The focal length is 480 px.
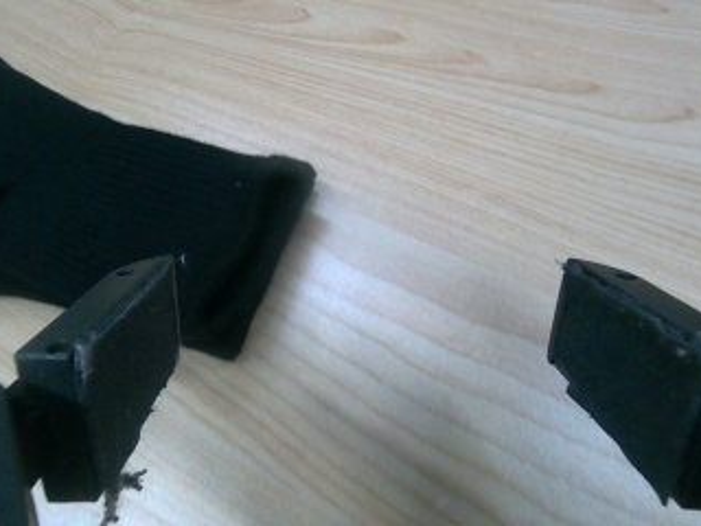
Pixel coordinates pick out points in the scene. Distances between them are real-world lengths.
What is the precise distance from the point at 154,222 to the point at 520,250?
12.4 cm

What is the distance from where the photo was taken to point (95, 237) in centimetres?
15.9

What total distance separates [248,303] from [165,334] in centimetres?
6.2

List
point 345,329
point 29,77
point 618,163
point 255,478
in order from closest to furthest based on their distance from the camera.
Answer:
point 255,478, point 345,329, point 618,163, point 29,77

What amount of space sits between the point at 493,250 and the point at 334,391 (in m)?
0.07

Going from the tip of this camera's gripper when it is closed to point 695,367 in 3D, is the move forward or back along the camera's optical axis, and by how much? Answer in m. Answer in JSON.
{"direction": "back", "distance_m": 0.045}

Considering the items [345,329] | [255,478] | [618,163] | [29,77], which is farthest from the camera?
[29,77]

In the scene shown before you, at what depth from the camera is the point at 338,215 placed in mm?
171

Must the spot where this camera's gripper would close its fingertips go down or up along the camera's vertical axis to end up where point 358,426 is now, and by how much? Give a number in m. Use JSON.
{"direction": "down", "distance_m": 0.040}

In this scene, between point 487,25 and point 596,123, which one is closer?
point 596,123

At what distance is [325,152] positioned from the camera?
0.19 meters

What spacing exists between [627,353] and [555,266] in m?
0.08

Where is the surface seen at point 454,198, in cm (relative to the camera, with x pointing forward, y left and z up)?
(17.1, -3.6, 2.3)

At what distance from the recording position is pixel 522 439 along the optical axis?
131mm

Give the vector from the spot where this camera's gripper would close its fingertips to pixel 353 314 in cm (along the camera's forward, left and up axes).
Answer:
(3.9, 0.0, -1.0)

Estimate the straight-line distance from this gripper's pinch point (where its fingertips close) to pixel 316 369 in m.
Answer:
0.04

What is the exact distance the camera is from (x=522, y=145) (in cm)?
18.1

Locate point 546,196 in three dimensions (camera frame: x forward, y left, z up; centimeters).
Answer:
(16.9, -6.7, 2.3)

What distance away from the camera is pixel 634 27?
8.23 inches

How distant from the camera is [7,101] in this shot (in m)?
0.20

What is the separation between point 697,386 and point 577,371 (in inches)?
0.99

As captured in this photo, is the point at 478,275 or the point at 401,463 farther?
the point at 478,275

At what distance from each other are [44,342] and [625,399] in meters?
0.09

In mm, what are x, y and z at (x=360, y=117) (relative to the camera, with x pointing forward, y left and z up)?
(195, -4, 59)

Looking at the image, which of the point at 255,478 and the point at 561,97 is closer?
the point at 255,478

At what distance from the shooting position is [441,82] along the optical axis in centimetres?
20.1

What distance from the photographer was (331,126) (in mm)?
193
